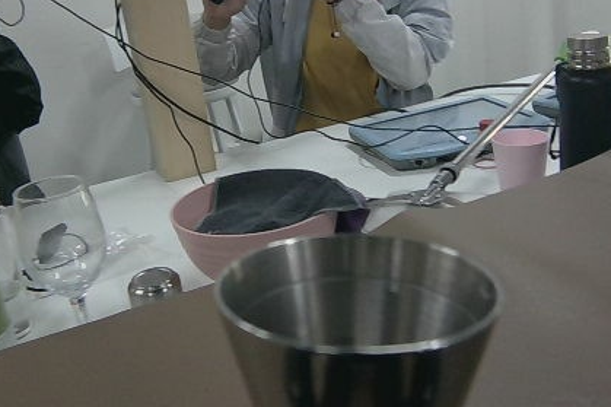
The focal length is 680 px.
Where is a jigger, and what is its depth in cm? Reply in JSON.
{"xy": [359, 333], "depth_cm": 13.1}
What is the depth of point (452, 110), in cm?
126.8
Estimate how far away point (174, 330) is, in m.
0.518
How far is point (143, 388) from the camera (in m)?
0.453
